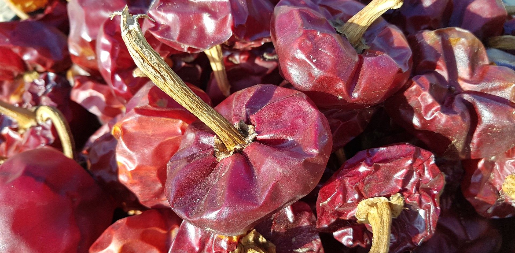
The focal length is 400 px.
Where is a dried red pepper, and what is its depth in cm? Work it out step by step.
Location: (237, 147)
Opposite edges: (113, 14), (297, 199)
Apparent span = sqrt((297 - 113)^2 + (199 - 14)^2) = 261 px
Actual span ≈ 7.3 cm
Distance from the camera = focal length * actual span / apparent span = 400 * 7.3 / 261 = 11.2 cm
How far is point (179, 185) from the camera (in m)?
0.117
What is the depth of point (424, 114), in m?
0.131
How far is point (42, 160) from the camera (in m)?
0.155
